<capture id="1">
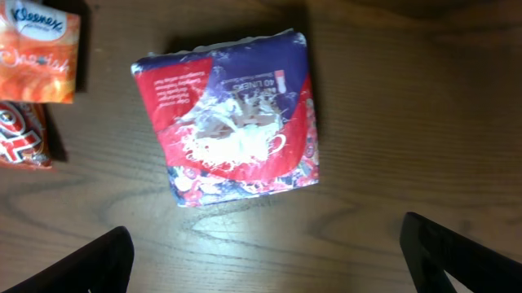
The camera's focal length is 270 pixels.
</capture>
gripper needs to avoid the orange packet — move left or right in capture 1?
right
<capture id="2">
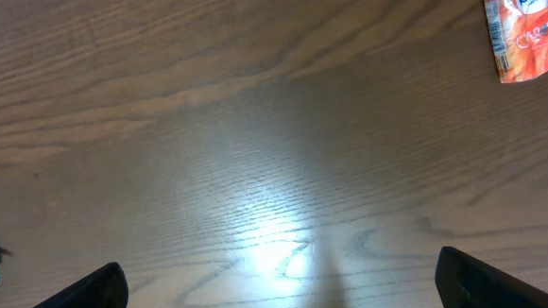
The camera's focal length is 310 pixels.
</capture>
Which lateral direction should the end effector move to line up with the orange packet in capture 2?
right
